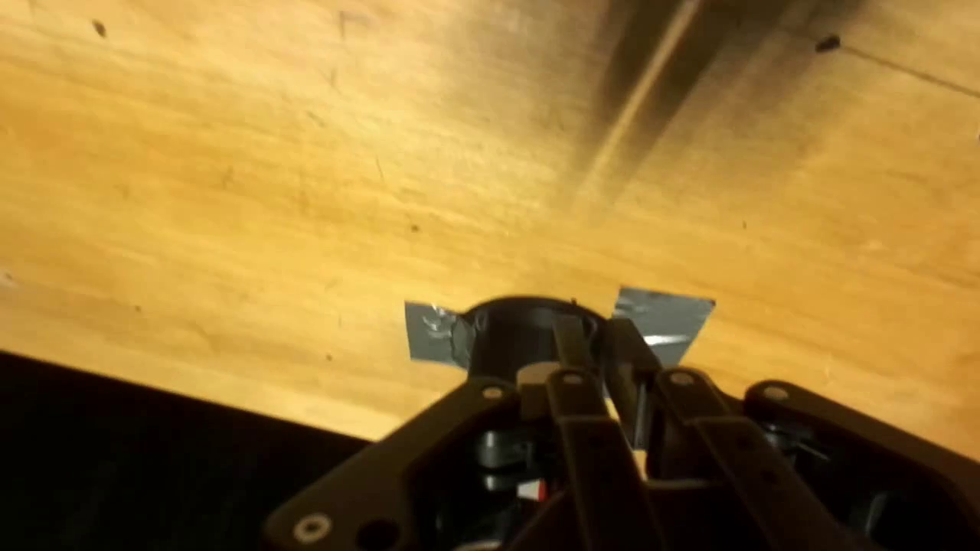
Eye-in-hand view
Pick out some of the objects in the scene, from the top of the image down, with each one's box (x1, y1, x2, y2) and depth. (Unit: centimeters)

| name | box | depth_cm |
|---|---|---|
| gray duct tape | [405, 288, 714, 369] | 30.5 |
| black cylindrical holder | [462, 297, 605, 383] | 30.5 |

